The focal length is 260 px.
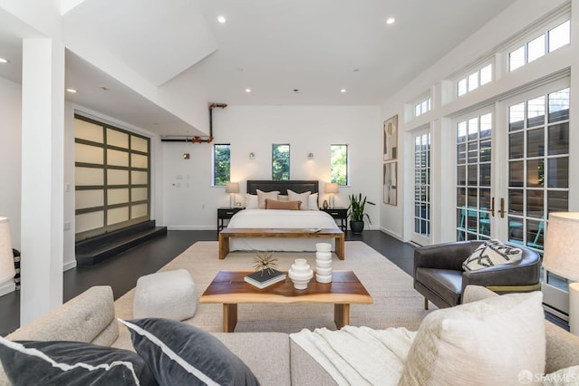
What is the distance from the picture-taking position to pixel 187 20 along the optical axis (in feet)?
10.5

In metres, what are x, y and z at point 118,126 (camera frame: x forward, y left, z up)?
(5.11, 3.42, 1.33)

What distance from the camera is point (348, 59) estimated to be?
426 cm

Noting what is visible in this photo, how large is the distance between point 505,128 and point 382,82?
8.63 ft

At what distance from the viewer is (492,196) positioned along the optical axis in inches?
129

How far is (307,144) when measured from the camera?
268 inches

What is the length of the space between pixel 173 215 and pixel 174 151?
65.7 inches

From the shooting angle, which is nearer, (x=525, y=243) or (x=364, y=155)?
(x=525, y=243)

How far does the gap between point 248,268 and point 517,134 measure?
3.70 metres

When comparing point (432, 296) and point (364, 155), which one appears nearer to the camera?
point (432, 296)

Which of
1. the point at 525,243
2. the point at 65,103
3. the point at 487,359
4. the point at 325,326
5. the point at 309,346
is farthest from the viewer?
the point at 65,103

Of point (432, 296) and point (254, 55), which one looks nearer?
point (432, 296)

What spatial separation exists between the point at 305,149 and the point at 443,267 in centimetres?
488

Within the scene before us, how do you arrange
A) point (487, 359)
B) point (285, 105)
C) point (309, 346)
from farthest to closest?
point (285, 105) > point (309, 346) > point (487, 359)

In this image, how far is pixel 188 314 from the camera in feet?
7.47

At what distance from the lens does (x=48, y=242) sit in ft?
7.01

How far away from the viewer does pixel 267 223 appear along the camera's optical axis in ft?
15.4

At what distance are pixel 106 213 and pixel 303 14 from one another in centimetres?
487

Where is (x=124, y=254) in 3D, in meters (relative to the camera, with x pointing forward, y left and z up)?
(4.40, 2.84, -1.05)

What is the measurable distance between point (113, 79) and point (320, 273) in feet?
10.6

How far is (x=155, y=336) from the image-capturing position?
2.58 feet

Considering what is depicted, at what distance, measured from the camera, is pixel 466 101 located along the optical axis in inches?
140

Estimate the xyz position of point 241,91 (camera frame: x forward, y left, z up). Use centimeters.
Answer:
(570, 107, 227)
